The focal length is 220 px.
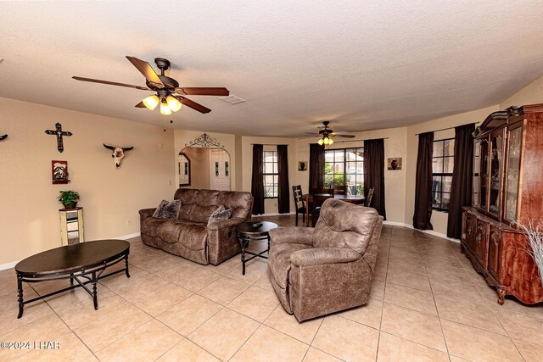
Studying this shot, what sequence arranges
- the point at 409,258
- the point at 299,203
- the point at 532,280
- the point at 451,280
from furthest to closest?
the point at 299,203 → the point at 409,258 → the point at 451,280 → the point at 532,280

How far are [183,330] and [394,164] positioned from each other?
5.68m

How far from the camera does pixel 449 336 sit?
1.85 m

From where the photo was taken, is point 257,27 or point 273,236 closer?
point 257,27

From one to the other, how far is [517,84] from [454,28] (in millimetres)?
2093

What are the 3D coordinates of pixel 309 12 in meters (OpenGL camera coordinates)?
(0.26, 1.16, -1.50)

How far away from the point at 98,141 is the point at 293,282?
4.45m

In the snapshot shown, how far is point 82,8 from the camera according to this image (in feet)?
4.75

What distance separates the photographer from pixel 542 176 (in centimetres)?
222

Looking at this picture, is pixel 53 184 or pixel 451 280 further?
pixel 53 184

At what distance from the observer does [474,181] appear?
361cm

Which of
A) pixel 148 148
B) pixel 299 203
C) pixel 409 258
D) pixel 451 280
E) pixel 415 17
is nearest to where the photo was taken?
pixel 415 17

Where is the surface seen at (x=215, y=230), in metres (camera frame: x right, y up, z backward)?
(-0.82, -0.71, -3.16)

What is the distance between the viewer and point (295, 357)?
166cm

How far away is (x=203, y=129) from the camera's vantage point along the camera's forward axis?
551cm

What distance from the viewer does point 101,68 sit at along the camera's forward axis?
7.45ft

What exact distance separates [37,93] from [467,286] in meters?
6.11

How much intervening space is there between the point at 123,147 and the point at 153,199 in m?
1.31

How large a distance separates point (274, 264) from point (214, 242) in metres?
1.19

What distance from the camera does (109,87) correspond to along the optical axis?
2783 millimetres

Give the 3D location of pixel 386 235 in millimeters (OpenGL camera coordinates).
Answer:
(2535, -1198, -4809)

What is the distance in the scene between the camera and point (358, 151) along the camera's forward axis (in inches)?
244

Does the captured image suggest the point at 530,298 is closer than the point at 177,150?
Yes
